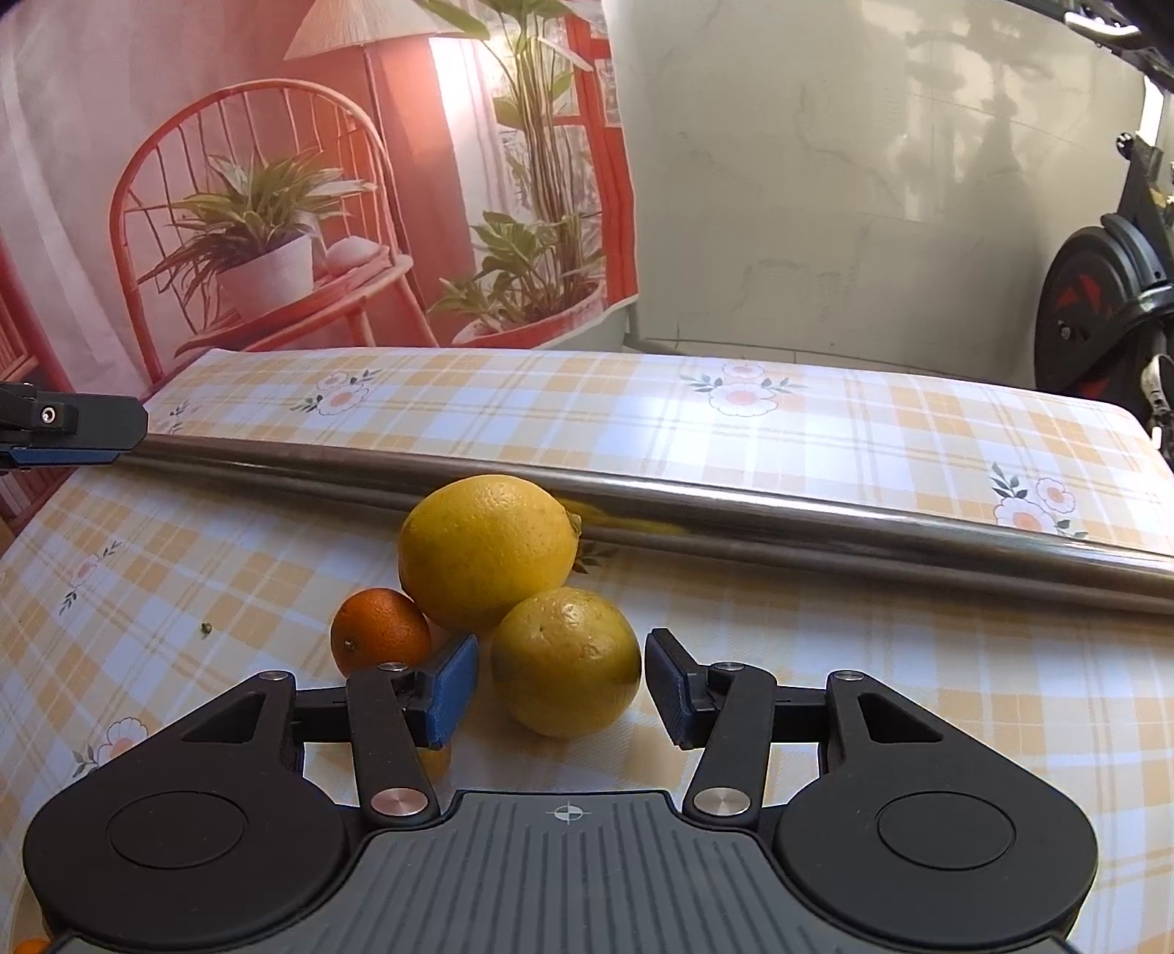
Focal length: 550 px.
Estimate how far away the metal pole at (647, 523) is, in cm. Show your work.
True size ~ 2.7 cm
Edge pixels: (644, 547), (653, 479)
Size in pixels = sqrt((653 - 644)**2 + (547 - 479)**2) = 69 px
Depth = focal length * true size / size in pixels = 550 * 2.7 / 69 = 21.5 cm
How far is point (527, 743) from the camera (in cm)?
16.9
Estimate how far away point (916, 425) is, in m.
0.255
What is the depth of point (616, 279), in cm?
105.1
